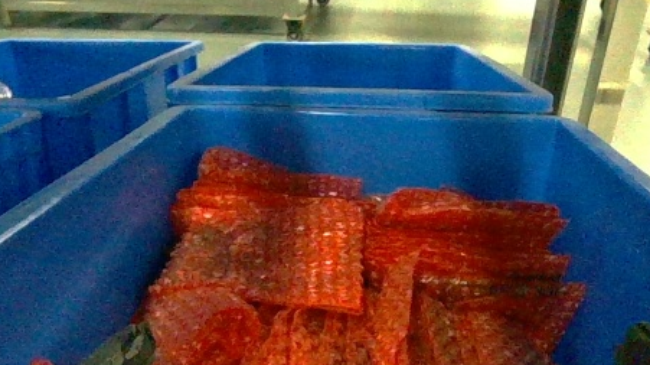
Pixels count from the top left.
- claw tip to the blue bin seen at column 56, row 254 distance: 0.258 meters.
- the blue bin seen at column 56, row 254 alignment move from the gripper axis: 0.157 meters to the left; 0.105 meters down.
